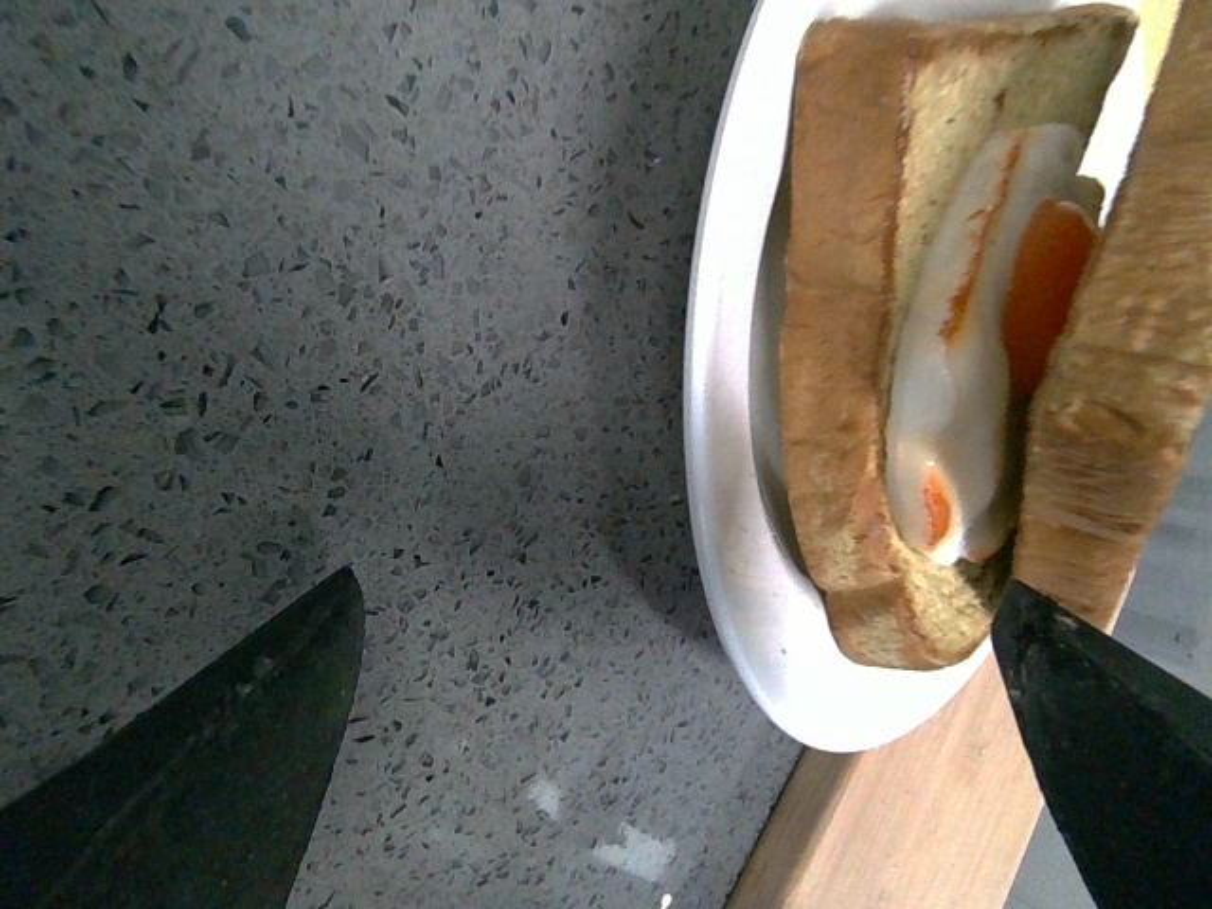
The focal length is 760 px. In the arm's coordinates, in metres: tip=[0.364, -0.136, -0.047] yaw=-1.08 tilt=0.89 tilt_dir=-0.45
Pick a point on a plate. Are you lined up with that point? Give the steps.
Plate: at (830, 701)
Going straight down, the gripper lands at: (506, 563)
Gap right in the picture: about 0.066 m
Gap up in the picture: about -0.033 m
Picture right, in the arm's axes = (cos(yaw), sin(yaw)) = (cos(-1.08), sin(-1.08)) = (0.471, -0.882)
Picture up, in the arm's axes = (-sin(yaw), cos(yaw)) = (0.882, 0.471)
Move = gap right * picture right + gap up * picture up = 0.066 * (0.471, -0.882) + (-0.033) * (0.882, 0.471) = (0.002, -0.074) m
New position = tip + move = (0.364, -0.136) + (0.002, -0.074) = (0.366, -0.210) m
Distance to move = sqrt(0.002^2 + (-0.074)^2) = 0.074 m
Lined up (within 0.02 m)? 0.074 >= 0.02, so no
